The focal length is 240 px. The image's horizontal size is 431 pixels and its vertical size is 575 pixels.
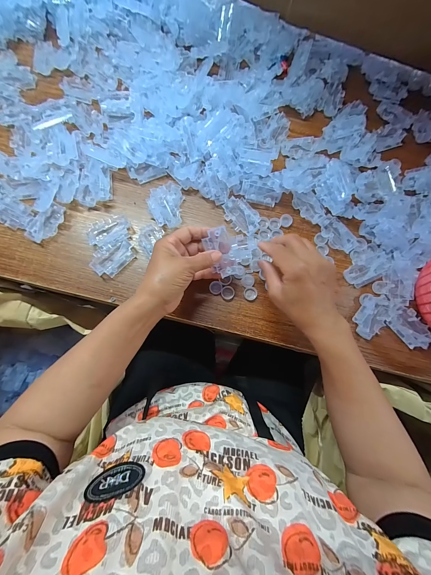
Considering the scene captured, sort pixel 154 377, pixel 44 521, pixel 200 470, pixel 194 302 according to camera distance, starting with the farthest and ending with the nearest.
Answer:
pixel 154 377, pixel 194 302, pixel 200 470, pixel 44 521

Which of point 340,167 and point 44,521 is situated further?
point 340,167

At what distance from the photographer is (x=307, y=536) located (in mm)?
182

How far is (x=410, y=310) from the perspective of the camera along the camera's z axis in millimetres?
364

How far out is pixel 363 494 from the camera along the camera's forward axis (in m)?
0.28

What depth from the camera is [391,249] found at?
1.262ft

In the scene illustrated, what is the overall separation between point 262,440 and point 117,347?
0.680 ft

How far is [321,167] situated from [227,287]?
25.8cm

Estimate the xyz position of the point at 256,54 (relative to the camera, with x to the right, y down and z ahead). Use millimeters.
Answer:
(80, -460, 466)

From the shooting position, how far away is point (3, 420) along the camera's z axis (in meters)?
0.26

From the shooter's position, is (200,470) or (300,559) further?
(200,470)

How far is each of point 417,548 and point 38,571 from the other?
0.29 m

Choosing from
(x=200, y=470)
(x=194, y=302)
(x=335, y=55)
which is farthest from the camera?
(x=335, y=55)

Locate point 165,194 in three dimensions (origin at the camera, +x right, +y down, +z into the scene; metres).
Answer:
(-0.081, -0.151, 0.385)

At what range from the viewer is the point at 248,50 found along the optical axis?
46.5 centimetres

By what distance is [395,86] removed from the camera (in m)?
0.47

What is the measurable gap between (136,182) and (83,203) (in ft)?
0.31

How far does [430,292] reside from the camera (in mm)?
331

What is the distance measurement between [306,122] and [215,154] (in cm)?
22.2

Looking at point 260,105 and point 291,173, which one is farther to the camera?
point 260,105

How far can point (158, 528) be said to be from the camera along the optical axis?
0.17m

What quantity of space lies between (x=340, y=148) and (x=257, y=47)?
10.45 inches

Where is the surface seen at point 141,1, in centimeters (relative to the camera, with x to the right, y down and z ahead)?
(-14.3, -55.2, 45.5)
